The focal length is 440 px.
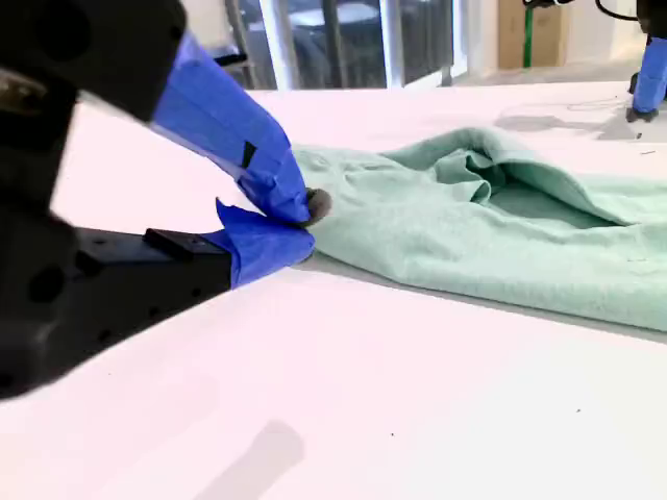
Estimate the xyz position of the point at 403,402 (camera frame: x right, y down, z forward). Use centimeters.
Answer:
(1.6, 6.1, 15.4)

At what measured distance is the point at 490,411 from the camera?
0.481 ft

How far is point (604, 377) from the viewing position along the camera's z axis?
155mm

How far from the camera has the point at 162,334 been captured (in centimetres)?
20.7

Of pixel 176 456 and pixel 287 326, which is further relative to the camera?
pixel 287 326

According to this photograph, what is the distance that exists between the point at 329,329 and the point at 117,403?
0.277 ft

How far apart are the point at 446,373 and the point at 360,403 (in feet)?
0.110

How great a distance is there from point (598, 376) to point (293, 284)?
141 mm

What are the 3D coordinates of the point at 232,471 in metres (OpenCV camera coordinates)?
(-0.037, 0.077, 0.138)

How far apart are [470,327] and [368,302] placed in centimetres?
4.9

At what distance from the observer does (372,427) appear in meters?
0.147

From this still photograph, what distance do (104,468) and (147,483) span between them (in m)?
0.018

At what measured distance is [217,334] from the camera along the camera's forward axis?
201mm

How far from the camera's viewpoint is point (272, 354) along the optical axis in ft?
0.607

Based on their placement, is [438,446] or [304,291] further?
[304,291]

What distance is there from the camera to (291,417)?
0.154 metres

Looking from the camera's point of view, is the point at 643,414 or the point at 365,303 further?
the point at 365,303

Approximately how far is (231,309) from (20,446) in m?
0.091

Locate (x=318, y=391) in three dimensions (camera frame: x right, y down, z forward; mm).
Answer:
(-14, 60, 163)

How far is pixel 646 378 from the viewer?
153 millimetres

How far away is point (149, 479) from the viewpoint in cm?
13.9
